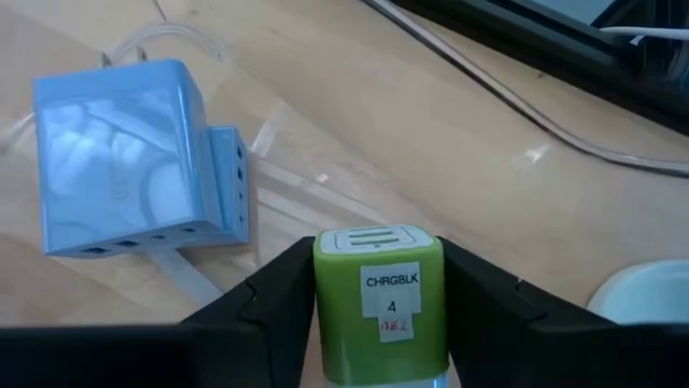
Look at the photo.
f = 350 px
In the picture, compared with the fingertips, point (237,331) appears lower.
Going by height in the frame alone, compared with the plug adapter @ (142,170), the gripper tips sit lower.
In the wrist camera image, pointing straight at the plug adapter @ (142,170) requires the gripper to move up.
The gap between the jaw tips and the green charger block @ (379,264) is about 0.028 m.
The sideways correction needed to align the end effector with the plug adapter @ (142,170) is 0.074 m left.
